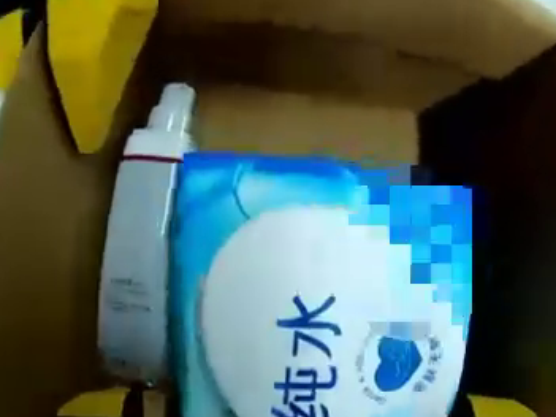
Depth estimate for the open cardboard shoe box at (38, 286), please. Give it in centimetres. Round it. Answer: About 7 centimetres
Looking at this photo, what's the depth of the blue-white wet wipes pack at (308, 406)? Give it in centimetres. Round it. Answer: About 7 centimetres
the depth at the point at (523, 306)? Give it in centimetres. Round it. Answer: About 9 centimetres
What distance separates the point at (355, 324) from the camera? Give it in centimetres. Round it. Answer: About 7 centimetres
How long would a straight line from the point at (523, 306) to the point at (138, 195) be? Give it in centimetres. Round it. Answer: About 14 centimetres
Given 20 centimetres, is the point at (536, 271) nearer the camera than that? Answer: Yes
